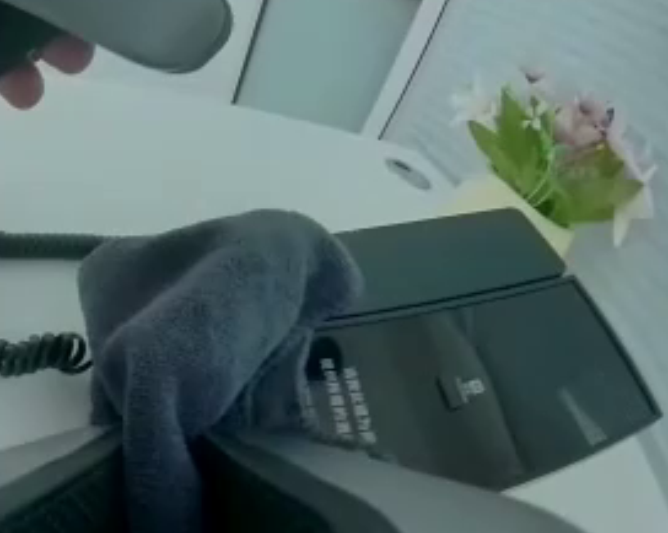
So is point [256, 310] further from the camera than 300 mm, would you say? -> No.
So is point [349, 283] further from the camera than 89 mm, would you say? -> Yes.
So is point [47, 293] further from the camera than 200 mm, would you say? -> No.
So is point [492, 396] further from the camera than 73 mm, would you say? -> Yes.
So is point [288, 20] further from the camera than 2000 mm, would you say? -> No.
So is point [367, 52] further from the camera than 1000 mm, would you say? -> No.
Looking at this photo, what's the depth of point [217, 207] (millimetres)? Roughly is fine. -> 258
